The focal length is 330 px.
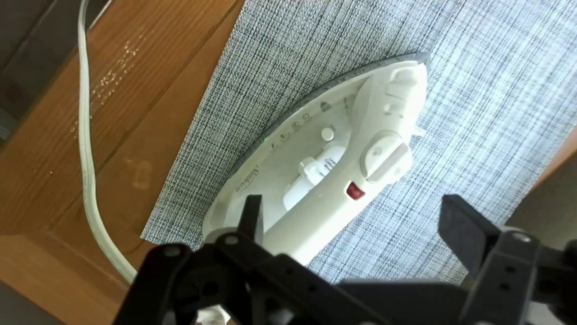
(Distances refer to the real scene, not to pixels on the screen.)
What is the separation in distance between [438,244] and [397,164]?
0.200 metres

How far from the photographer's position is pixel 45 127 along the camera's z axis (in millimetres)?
309

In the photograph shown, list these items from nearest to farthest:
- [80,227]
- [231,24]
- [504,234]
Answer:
[504,234] → [231,24] → [80,227]

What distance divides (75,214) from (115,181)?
57 mm

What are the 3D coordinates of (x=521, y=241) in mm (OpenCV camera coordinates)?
(79, 26, 114)

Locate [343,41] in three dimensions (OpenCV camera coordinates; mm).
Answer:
(47, -112, 299)

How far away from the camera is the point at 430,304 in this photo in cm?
8.8

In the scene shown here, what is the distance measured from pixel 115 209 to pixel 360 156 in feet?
0.852

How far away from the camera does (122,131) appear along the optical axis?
0.312m

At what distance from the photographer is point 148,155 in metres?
0.319

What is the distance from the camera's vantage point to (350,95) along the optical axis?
0.270 metres

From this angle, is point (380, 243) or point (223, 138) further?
point (380, 243)

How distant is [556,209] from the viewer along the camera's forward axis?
357mm

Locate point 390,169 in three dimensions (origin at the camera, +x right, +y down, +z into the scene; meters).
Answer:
(0.061, 0.003, 0.202)

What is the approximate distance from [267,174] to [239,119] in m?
0.067

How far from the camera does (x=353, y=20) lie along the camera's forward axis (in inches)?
11.61

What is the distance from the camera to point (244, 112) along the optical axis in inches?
12.24

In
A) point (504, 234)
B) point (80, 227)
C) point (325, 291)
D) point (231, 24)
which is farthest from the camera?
point (80, 227)

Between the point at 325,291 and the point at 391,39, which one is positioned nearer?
the point at 325,291

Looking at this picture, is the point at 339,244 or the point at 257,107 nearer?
the point at 257,107

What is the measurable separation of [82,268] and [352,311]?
0.371 m

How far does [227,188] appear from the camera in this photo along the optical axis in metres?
0.296

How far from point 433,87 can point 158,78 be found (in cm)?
25.7
